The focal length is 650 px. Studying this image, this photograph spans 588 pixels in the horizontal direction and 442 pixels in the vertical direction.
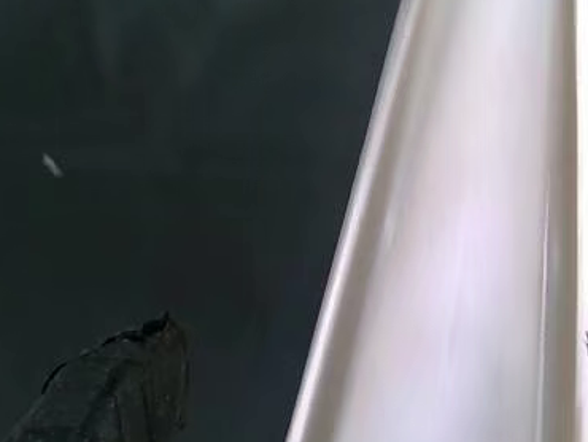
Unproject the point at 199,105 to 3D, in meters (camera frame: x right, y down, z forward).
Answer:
(-0.038, -0.046, 0.266)

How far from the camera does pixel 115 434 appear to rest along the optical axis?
0.073m

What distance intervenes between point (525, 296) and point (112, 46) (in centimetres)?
21.6

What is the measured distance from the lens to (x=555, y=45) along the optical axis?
0.796 ft

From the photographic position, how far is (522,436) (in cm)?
15.1

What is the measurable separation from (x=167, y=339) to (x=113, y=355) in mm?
13

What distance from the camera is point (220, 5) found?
0.316m

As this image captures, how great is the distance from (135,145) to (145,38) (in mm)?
73

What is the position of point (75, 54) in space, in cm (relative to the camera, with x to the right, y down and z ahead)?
(-9.7, -7.4, 30.1)

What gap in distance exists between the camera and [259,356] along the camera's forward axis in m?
0.183

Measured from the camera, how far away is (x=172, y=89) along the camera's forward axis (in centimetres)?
27.5

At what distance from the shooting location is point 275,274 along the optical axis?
0.203 m

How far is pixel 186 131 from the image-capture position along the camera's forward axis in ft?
0.839

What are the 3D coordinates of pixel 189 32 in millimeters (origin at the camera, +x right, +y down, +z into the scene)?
(-47, -85, 303)

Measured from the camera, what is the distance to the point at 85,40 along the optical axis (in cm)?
30.8

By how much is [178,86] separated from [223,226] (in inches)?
3.29
